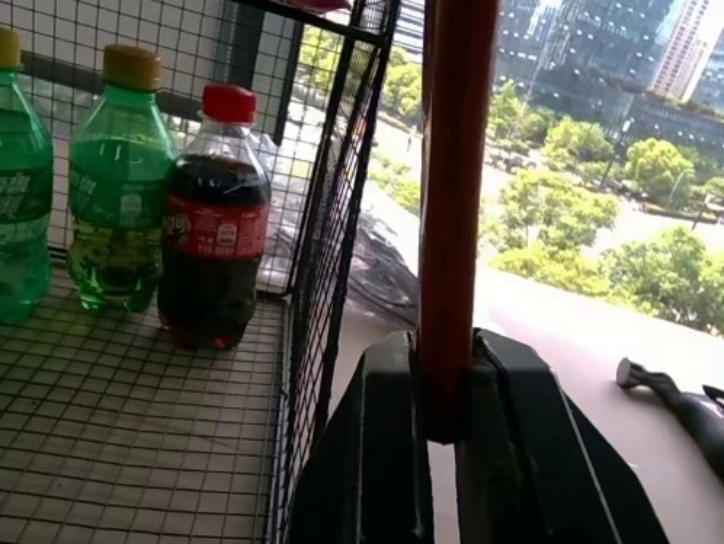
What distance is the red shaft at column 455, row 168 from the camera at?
about 7.3 cm
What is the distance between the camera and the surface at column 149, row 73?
about 31.6 cm
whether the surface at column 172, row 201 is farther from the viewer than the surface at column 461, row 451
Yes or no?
yes
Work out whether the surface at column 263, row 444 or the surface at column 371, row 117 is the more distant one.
the surface at column 263, row 444
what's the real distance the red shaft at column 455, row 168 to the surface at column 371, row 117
about 12.7 cm
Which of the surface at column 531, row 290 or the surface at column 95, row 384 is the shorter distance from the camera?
the surface at column 95, row 384
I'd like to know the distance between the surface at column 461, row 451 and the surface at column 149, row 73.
about 30.0 cm
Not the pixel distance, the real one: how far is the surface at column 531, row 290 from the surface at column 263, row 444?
about 42.1 cm
